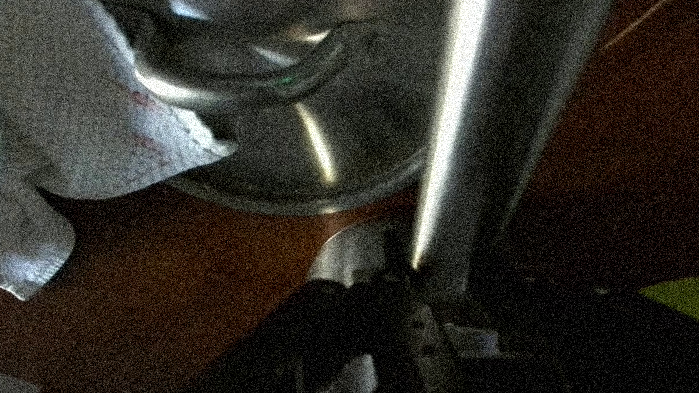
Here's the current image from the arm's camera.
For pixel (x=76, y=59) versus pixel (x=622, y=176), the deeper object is pixel (x=622, y=176).
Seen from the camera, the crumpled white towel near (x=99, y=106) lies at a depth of 178 mm.
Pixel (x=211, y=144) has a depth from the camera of 178 mm.
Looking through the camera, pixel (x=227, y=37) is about 161 mm away.
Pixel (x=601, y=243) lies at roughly 228 mm from the camera.
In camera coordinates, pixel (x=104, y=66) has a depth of 163 mm.
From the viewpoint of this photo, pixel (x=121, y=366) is 373 mm away.
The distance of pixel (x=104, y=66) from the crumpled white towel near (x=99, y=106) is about 22 mm.
